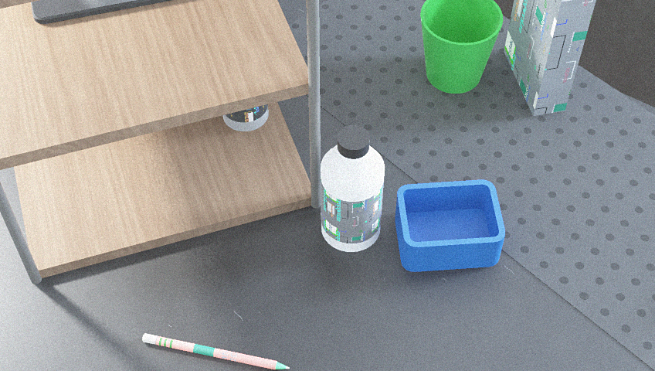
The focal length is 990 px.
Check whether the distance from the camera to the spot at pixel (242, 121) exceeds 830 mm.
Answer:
yes
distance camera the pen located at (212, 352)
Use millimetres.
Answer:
924 mm
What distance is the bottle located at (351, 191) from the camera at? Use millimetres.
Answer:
922 mm
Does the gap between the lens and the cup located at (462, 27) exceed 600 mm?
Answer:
yes
